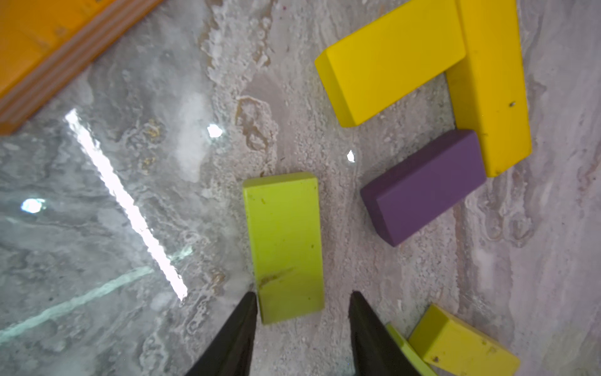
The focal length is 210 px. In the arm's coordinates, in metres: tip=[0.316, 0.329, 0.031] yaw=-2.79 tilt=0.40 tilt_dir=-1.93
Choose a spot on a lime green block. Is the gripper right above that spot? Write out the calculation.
Lime green block: at (284, 248)
Where the gripper would land: (301, 304)
Offset right in the picture ≈ -0.008 m
Offset up in the picture ≈ 0.027 m
Picture right, in the arm's axes = (cos(yaw), sin(yaw)) = (cos(-2.79), sin(-2.79)) = (-0.939, -0.344)
Picture up, in the arm's axes = (-sin(yaw), cos(yaw)) = (0.344, -0.939)
Move = offset right × picture right + offset up × picture up = -0.008 × (-0.939, -0.344) + 0.027 × (0.344, -0.939) = (0.017, -0.023) m
Target = tip + move = (0.316, 0.329) + (0.017, -0.023) = (0.333, 0.306) m
Distance to move = √(0.017² + (-0.023)²) = 0.029 m
Lined up (within 0.02 m)? 0.029 ≥ 0.02, so no
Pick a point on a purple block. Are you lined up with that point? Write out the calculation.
Purple block: at (423, 185)
Where the gripper would land: (301, 304)
Offset right in the picture ≈ 0.058 m
Offset up in the picture ≈ 0.049 m
Picture right, in the arm's axes = (cos(yaw), sin(yaw)) = (cos(-2.79), sin(-2.79)) = (-0.939, -0.344)
Picture up, in the arm's axes = (-sin(yaw), cos(yaw)) = (0.344, -0.939)
Move = offset right × picture right + offset up × picture up = 0.058 × (-0.939, -0.344) + 0.049 × (0.344, -0.939) = (-0.038, -0.066) m
Target = tip + move = (0.316, 0.329) + (-0.038, -0.066) = (0.278, 0.263) m
Distance to move = √((-0.038)² + (-0.066)²) = 0.076 m
Lined up (within 0.02 m)? 0.076 ≥ 0.02, so no
